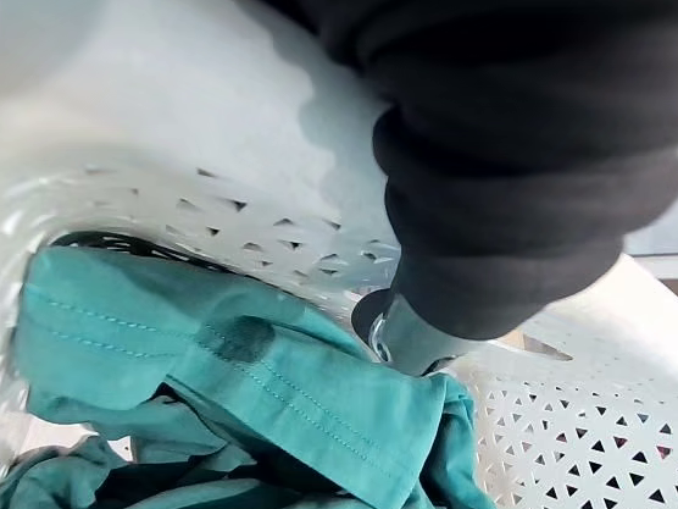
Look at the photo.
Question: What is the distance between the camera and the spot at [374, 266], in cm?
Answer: Around 9.9 centimetres.

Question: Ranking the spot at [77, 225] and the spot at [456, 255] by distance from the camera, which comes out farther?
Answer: The spot at [77, 225].

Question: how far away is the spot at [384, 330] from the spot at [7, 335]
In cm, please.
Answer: Around 10.5 centimetres.

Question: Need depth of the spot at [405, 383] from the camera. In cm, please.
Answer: Around 14.3 centimetres.

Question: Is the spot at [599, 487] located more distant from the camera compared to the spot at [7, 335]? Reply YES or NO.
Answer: YES.

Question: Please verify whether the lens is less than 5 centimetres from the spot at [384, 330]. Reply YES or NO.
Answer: NO.

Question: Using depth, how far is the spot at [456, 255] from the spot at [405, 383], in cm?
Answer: Around 9.4 centimetres.

